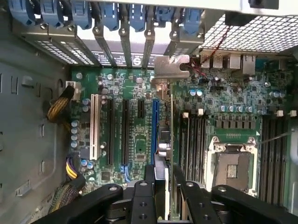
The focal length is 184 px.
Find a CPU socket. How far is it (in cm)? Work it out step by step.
Pixel: (231, 167)
Edge pixels: (204, 165), (257, 166)
Size in pixels = √((257 − 204)² + (166 − 165)²) = 53 px
Physical size ≈ 8.0 cm
Depth = focal length × physical size ÷ size in pixels = 184 × 8.0 ÷ 53 = 27.8 cm
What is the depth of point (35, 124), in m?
0.179
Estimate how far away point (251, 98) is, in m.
0.266
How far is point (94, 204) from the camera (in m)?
0.087
